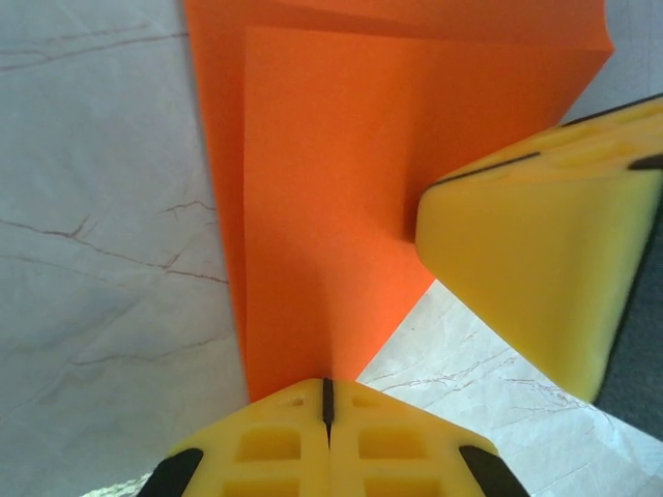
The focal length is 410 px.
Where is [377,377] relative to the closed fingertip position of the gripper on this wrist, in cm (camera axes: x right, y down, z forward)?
(1.2, -0.3, 1.0)

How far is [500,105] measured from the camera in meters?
0.089

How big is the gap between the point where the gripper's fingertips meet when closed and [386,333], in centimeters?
2.1

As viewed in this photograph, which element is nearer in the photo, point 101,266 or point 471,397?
point 101,266

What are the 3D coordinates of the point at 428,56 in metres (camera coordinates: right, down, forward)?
(0.020, -0.037, 0.077)

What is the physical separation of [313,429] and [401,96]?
62 mm

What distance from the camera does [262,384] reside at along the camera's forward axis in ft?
0.278

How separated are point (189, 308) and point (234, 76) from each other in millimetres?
40

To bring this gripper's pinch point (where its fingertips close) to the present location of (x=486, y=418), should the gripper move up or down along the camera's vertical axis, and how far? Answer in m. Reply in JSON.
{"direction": "down", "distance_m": 0.022}

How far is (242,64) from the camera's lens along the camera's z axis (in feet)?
0.207

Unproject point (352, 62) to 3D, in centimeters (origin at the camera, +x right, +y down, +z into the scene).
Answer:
(0.5, -3.3, 7.1)

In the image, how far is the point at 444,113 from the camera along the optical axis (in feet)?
0.271

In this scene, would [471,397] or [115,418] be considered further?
[471,397]

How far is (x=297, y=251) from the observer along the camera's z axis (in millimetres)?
77

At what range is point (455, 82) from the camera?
0.268ft

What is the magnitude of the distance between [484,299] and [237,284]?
0.144 ft

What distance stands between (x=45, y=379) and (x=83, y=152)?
0.038 meters

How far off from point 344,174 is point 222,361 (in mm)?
44

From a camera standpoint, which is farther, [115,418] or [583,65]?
[583,65]

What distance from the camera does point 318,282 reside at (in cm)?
8.2

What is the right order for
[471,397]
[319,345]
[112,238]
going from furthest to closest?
[471,397], [319,345], [112,238]

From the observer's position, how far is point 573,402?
6.42 inches

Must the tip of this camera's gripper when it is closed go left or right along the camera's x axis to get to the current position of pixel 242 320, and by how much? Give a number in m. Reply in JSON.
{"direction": "left", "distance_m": 0.017}

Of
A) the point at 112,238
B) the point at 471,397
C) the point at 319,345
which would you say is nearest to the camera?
the point at 112,238

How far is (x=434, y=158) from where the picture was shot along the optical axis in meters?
0.085

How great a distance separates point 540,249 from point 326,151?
3.8 cm

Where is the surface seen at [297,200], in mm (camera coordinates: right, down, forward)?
(-5, -9, 73)
